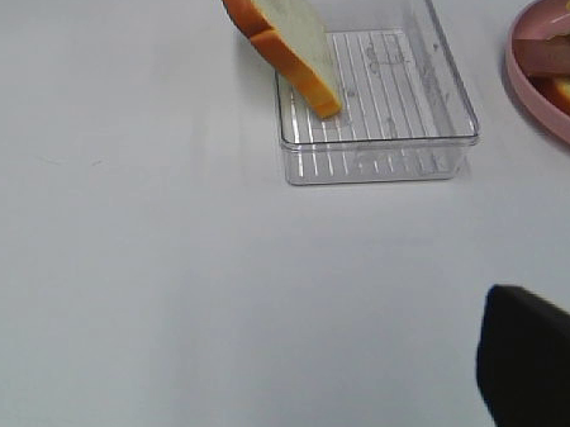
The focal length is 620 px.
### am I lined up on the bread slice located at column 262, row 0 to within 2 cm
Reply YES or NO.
NO

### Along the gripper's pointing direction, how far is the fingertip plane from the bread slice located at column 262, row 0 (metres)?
0.346 m

